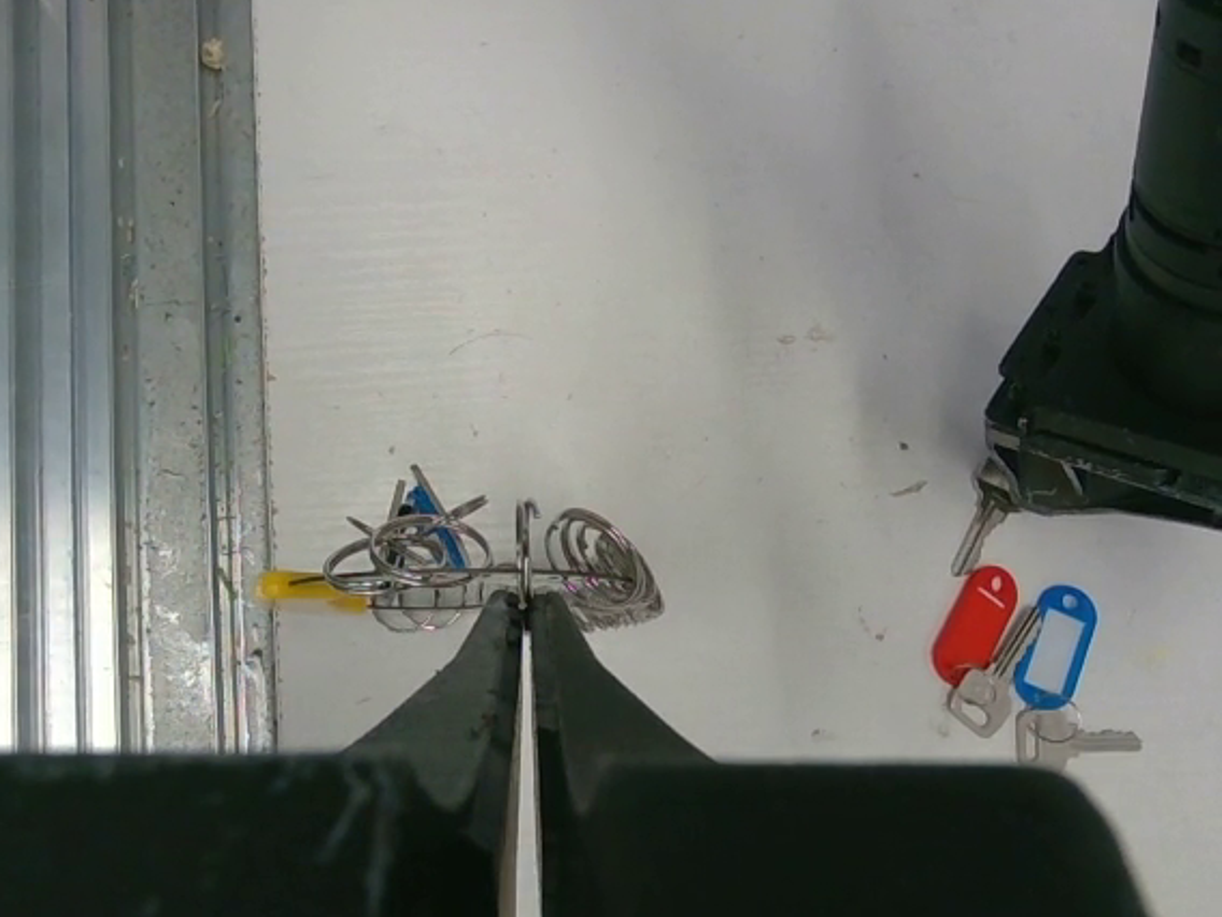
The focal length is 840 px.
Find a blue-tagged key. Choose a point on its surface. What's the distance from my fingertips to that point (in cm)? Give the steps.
Where the fingertips would meet: at (528, 609), depth ≈ 14.9 cm
Blue-tagged key: at (1053, 666), depth ≈ 31.2 cm
Ahead = object depth − fingertip depth = 31.2 − 14.9 = 16.3 cm
Right of the fingertips ≈ 19.6 cm
Down from the fingertips ≈ 4.1 cm
Distance = √(ahead² + right² + down²) = √(16.3² + 19.6² + 4.1²) = 25.8 cm
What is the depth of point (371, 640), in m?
0.277
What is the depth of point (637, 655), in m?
0.291
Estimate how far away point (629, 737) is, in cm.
8.3
